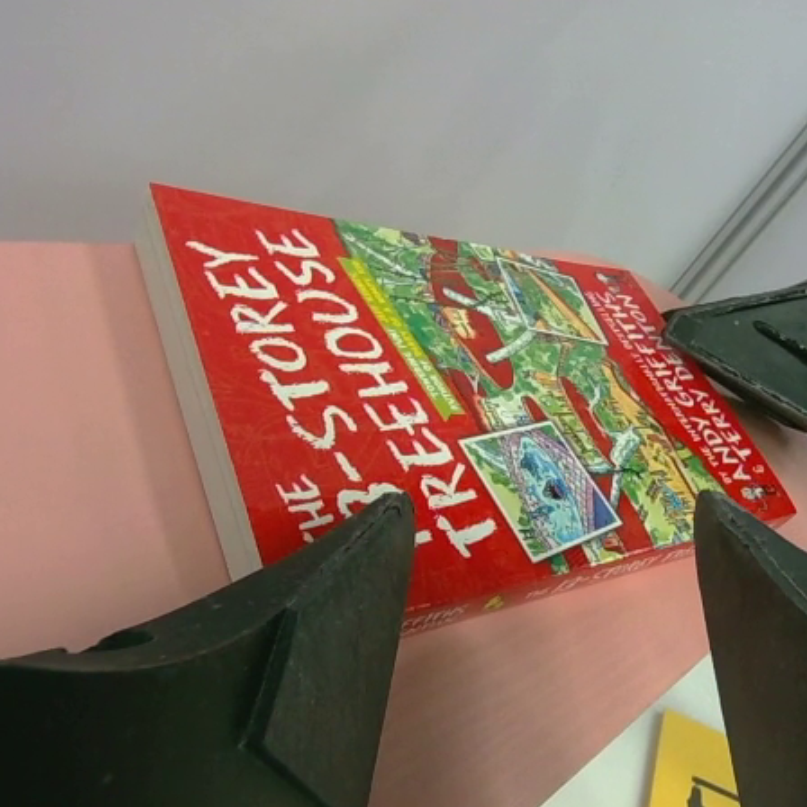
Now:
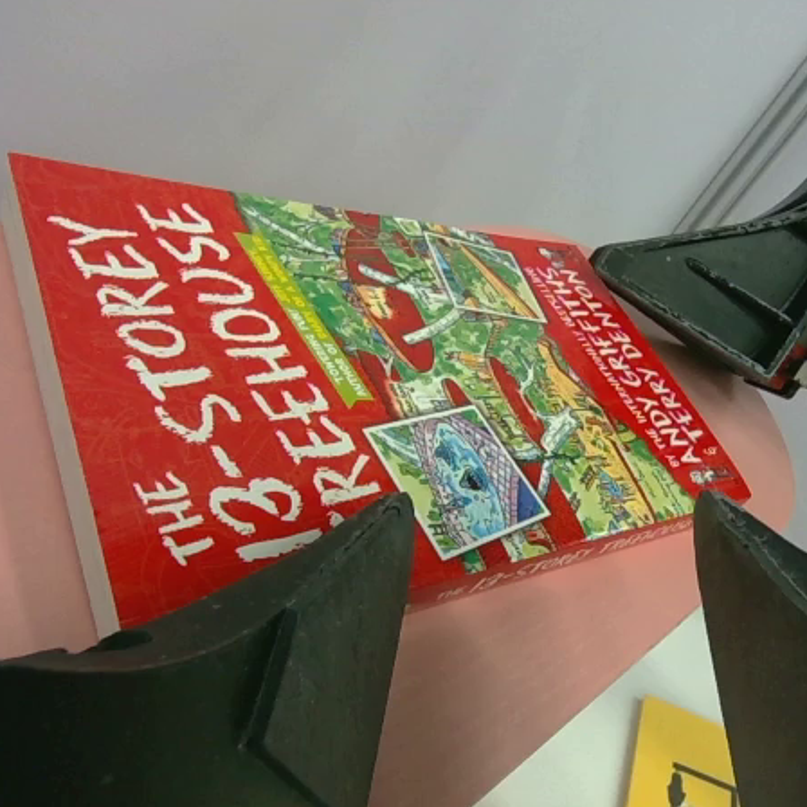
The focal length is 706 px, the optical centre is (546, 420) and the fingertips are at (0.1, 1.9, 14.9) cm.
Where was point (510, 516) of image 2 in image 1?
[588, 524]
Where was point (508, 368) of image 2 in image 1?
[577, 387]
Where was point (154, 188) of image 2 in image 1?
[268, 215]
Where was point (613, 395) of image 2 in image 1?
[670, 414]
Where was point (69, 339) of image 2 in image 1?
[212, 353]
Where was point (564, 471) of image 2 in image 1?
[632, 484]
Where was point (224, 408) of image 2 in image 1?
[342, 418]
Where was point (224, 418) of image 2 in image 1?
[343, 428]
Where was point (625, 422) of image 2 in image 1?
[682, 440]
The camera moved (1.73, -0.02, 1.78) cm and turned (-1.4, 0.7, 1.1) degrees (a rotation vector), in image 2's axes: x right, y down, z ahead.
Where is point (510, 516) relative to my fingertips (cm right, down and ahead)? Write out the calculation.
Same point in image 1: (588, 524)
Lens distortion: small
Without the rotation = (588, 524) rotated by (1.4, -0.7, -1.1) degrees = (581, 506)
Shift in x = 581 − 510 = 71 px
Pixels from centre = 581 − 546 = 35 px
Depth = (focal length × move right − pixels from centre × move ahead) / shift = (706 × 1.73 − 35 × 1.78) / 71 = (1221.38 − 62.3) / 71 = 1159.08 / 71 = 16.3 cm
Right of the camera = (x − centre x) × depth / focal length = (510 − 546) × 16.3 / 706 = -0.8 cm
Down from the camera = (y − centre y) × depth / focal length = (516 − 420) × 16.3 / 706 = 2.2 cm
From the fingertips = (right, down, depth) − fingertips = (-0.8, 2.2, 16.3) − (0.1, 1.9, 14.9) = (-0.9, 0.3, 1.4) cm
Between the fingers? maybe
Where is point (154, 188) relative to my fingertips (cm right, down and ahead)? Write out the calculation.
Same point in image 1: (268, 215)
Lens distortion: small
Without the rotation = (268, 215) rotated by (1.4, -0.7, -1.1) degrees = (252, 201)
Shift in x = 252 − 154 = 98 px
Pixels from centre = 252 − 546 = -294 px
Depth = (focal length × move right − pixels from centre × move ahead) / shift = (706 × 1.73 − (-294) × 1.78) / 98 = (1221.38 − (-523.32)) / 98 = 1744.7 / 98 = 17.8 cm
Right of the camera = (x − centre x) × depth / focal length = (154 − 546) × 17.8 / 706 = -9.9 cm
Down from the camera = (y − centre y) × depth / focal length = (188 − 420) × 17.8 / 706 = -5.8 cm
From the fingertips = (right, down, depth) − fingertips = (-9.9, -5.8, 17.8) − (0.1, 1.9, 14.9) = (-10.0, -7.7, 2.9) cm
Between the fingers? no
